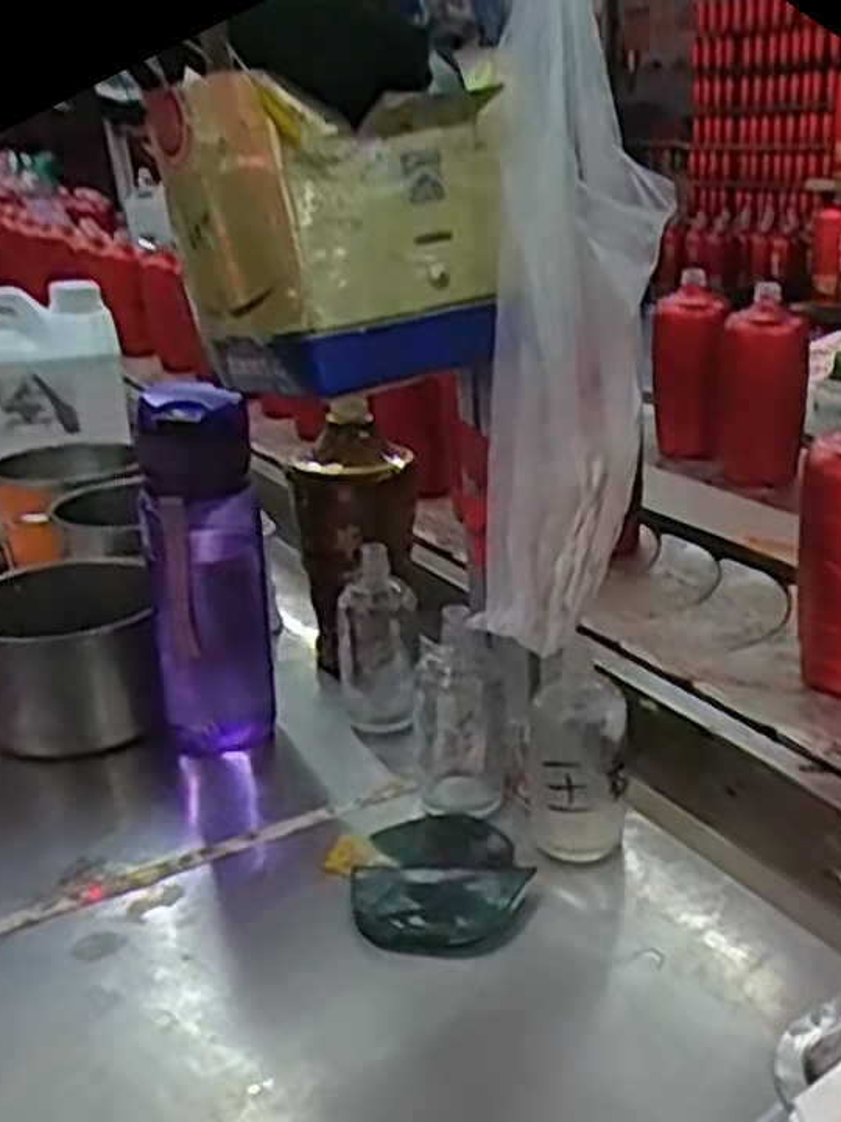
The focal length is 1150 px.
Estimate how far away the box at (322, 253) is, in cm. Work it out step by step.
Opposite edges: (171, 228), (497, 228)
Real size ≈ 15.4 cm
Size in pixels = 497 - 171 = 326 px
Distance from the camera = focal length * real size / size in pixels = 1150 * 15.4 / 326 = 54.3 cm
